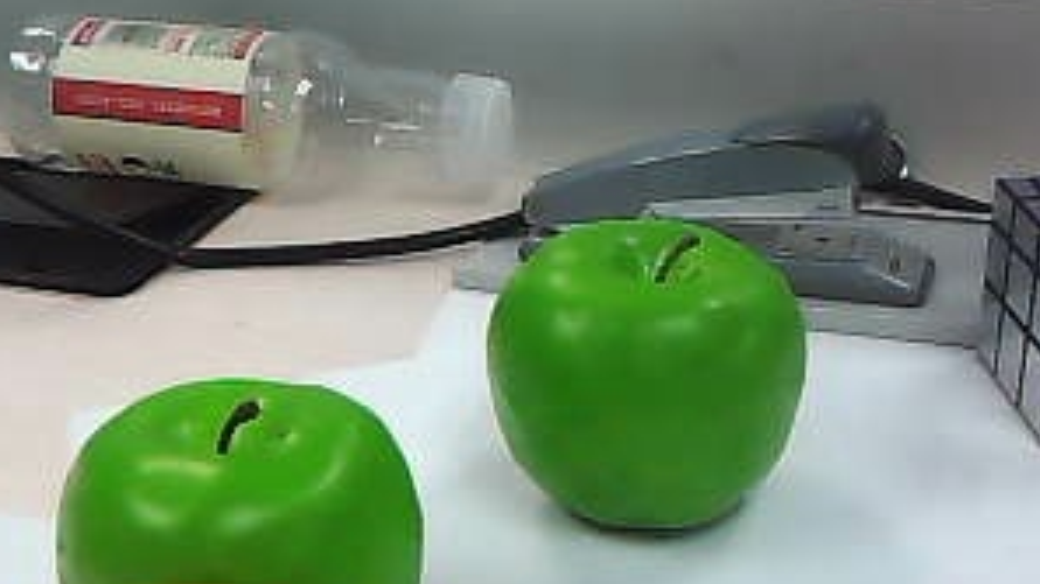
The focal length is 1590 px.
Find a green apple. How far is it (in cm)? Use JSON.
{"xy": [646, 340], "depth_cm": 37.7}
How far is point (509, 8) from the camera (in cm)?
61.7
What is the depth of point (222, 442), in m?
0.333
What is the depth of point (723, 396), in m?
0.377
